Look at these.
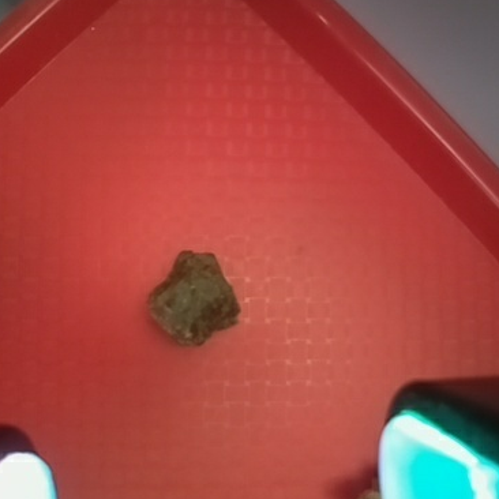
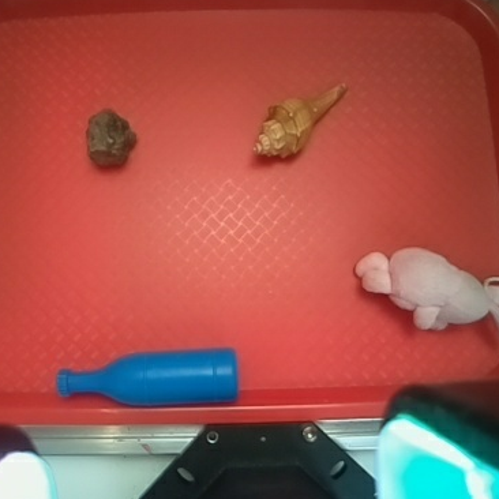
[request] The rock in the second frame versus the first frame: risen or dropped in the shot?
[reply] risen
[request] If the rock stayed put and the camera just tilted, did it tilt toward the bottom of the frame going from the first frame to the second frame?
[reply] yes
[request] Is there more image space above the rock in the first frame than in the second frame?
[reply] yes
